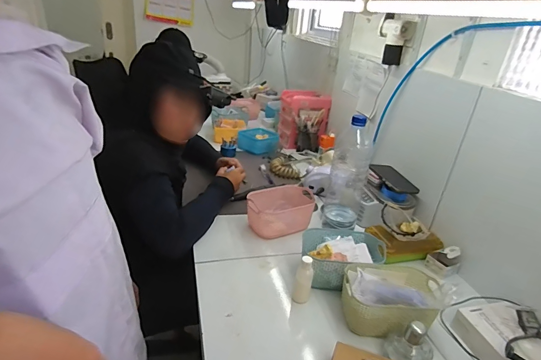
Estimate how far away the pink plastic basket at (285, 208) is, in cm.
91.1
